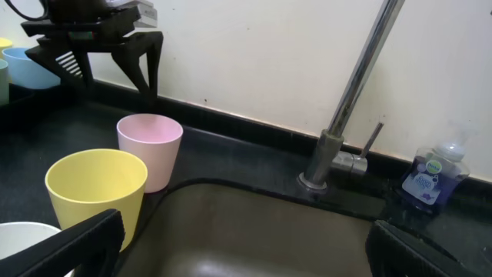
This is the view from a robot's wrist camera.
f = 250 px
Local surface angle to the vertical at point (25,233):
37 degrees
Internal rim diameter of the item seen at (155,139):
6.6 centimeters
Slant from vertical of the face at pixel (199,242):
88 degrees
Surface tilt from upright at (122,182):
13 degrees
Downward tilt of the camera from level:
28 degrees
